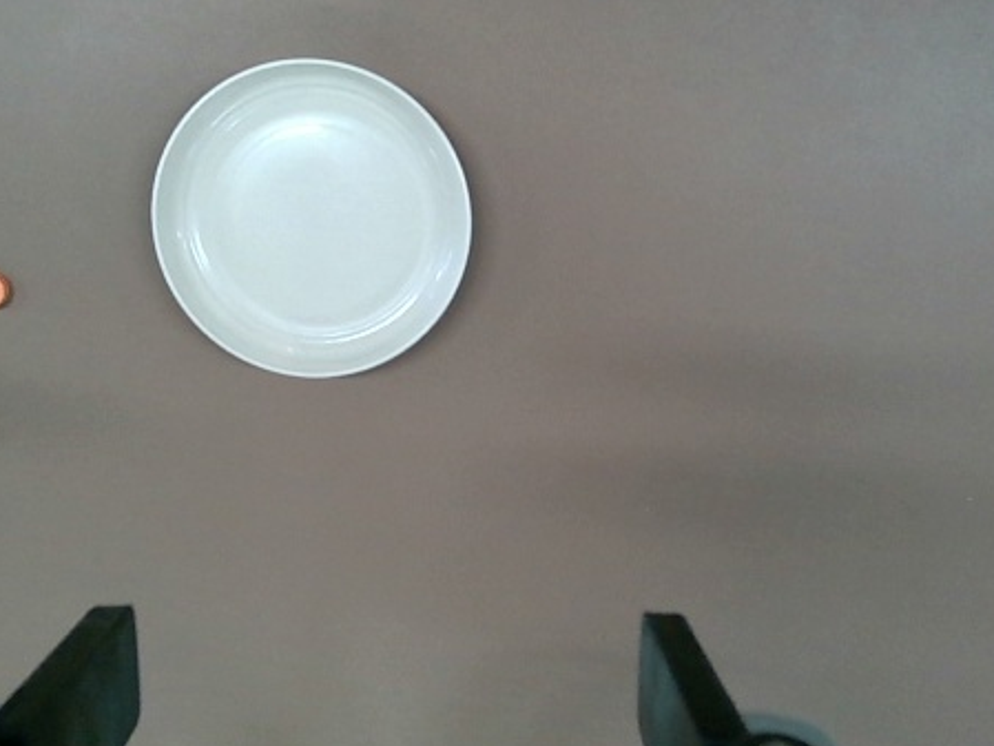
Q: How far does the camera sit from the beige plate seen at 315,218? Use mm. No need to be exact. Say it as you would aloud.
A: Five hundred fifty-two millimetres.
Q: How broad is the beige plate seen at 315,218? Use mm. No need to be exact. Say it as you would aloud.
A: Two hundred three millimetres.
